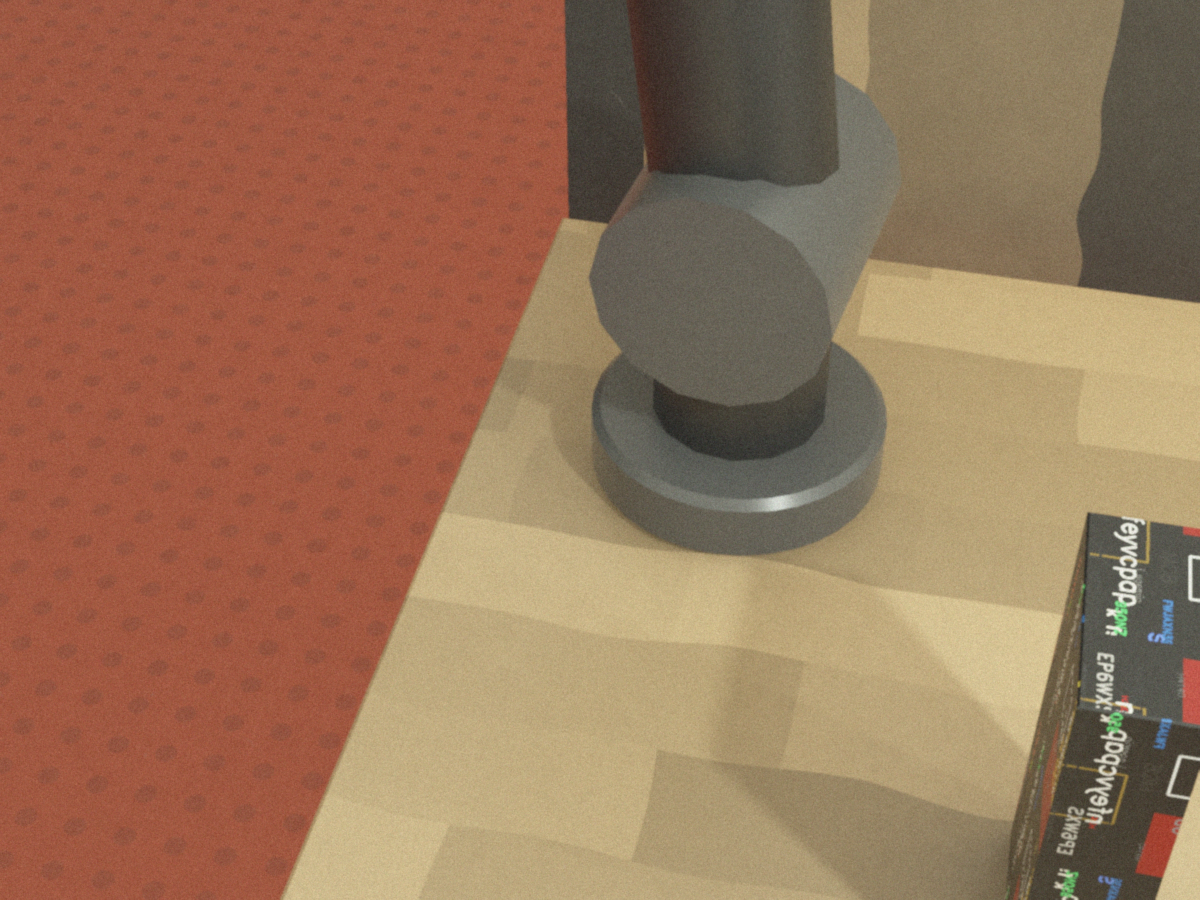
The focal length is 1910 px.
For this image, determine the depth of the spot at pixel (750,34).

Maybe 710 millimeters.

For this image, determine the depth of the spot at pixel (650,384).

Maybe 888 millimeters.

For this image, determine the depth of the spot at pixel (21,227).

Maybe 2494 millimeters.

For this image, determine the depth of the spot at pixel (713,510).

Maybe 833 millimeters.

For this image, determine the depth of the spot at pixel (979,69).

Maybe 987 millimeters.

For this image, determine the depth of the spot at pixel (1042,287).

Maybe 997 millimeters.

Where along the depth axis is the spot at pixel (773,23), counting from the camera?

The camera is 709 millimeters from the spot at pixel (773,23).

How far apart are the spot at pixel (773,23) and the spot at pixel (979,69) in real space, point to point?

Roughly 310 millimeters in a straight line.

